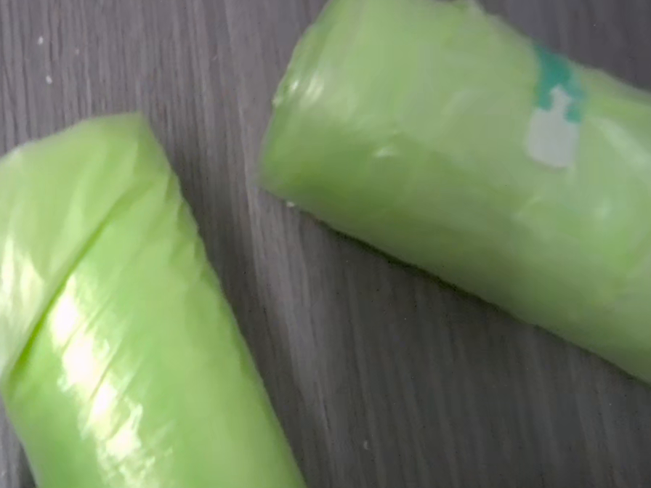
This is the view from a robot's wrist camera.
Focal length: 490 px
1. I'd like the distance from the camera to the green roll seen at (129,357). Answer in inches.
Depth: 3.0 inches.
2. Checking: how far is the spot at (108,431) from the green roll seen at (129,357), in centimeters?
About 1.2 centimeters.
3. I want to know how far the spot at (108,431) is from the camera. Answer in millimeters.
About 74 millimeters from the camera.
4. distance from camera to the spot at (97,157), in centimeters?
8.2 centimeters or so.
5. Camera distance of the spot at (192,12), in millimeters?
Close to 138 millimeters.
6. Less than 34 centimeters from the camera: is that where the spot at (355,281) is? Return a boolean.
true
